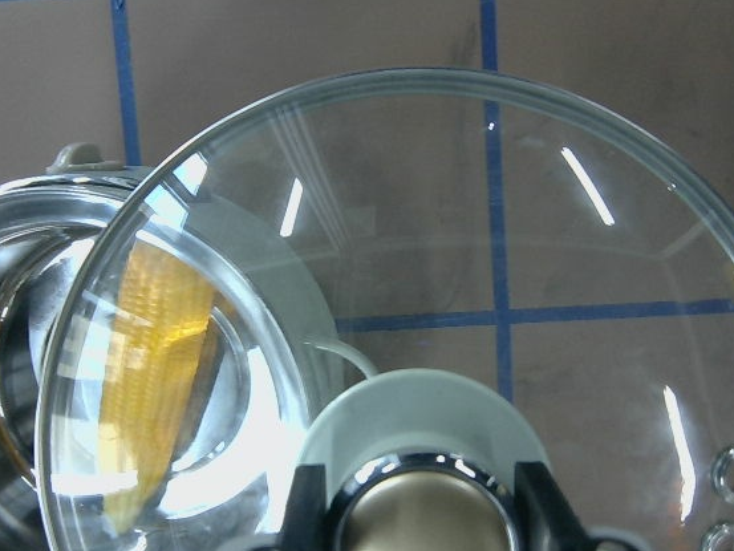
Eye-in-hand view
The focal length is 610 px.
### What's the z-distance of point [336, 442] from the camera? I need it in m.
Approx. 0.151 meters

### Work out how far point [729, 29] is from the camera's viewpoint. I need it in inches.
Approx. 15.0 inches

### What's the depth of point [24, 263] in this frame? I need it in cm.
Approx. 35.3 centimeters

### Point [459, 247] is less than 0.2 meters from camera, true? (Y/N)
N

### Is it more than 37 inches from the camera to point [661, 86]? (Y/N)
N

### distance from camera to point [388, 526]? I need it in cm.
Approx. 13.1 centimeters

